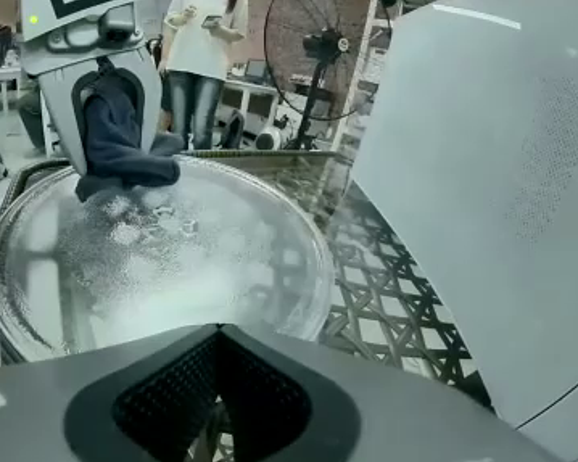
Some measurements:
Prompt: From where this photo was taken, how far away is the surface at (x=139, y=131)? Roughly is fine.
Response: 0.18 meters

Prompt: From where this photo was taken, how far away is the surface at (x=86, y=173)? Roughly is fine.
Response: 0.15 meters

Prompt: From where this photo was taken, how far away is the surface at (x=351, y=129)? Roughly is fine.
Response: 1.83 meters

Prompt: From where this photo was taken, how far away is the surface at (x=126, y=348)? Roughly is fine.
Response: 0.07 meters

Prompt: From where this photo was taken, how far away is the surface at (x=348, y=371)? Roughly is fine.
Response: 0.08 meters

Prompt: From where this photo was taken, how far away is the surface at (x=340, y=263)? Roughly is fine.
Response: 0.25 meters

